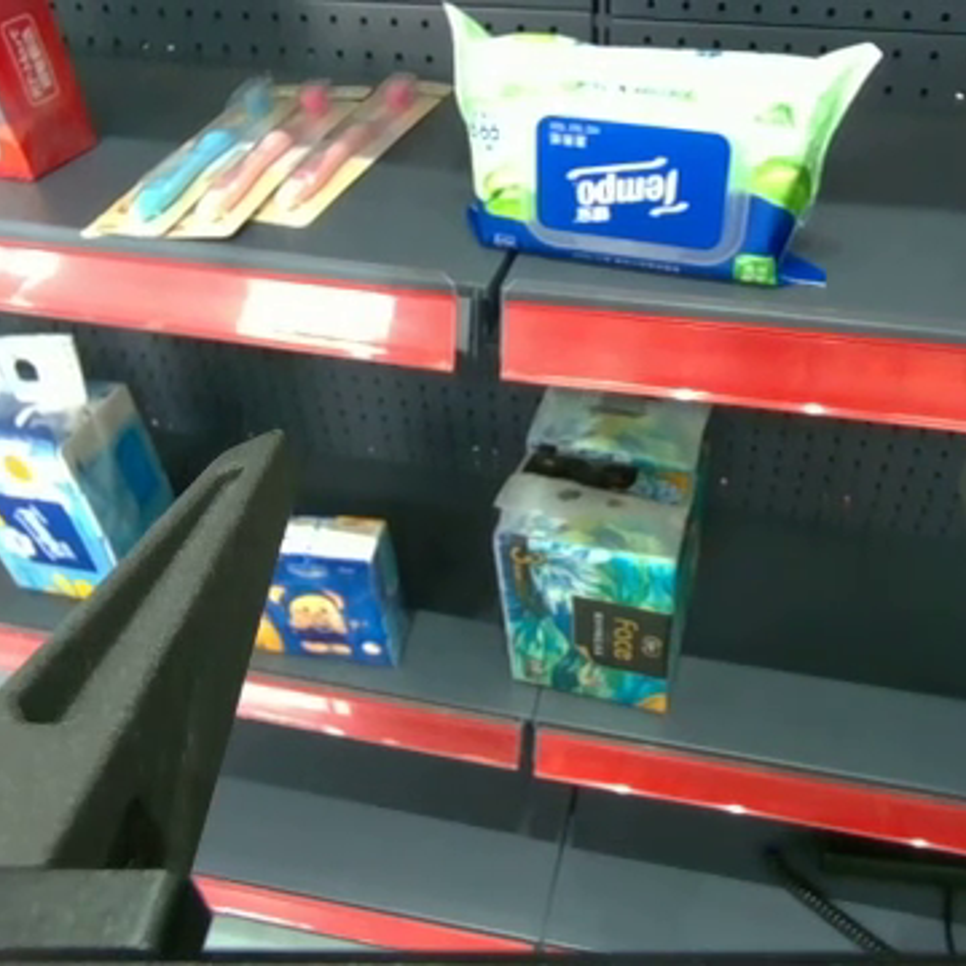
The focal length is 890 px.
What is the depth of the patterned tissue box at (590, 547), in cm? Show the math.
True size ≈ 13.5 cm
Edge pixels: (496, 536), (690, 560)
Apparent size = √((690 - 496)² + (560 - 536)²) = 195 px
Distance from the camera = focal length × true size / apparent size = 890 × 13.5 / 195 = 61.6 cm
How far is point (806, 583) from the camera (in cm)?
82.9
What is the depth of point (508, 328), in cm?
44.3
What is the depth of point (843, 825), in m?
0.701
